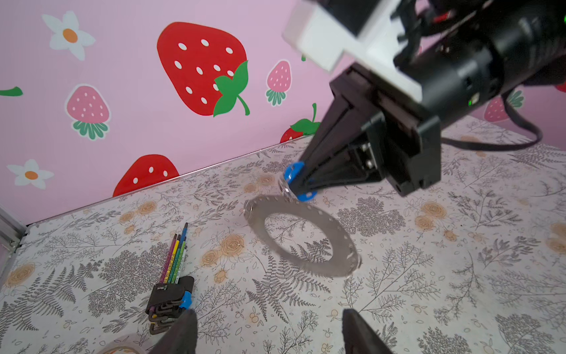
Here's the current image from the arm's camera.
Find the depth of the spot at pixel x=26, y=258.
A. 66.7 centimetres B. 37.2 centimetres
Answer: B. 37.2 centimetres
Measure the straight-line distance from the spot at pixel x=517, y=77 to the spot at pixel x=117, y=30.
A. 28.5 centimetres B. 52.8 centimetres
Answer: B. 52.8 centimetres
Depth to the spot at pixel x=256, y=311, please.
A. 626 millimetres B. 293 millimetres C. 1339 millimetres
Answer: B. 293 millimetres
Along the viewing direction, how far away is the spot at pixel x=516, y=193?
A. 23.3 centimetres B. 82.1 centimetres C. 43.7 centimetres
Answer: C. 43.7 centimetres
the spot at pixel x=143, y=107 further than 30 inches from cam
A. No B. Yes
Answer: A. No
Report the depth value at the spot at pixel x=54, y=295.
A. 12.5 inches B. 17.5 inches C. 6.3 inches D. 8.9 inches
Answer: A. 12.5 inches
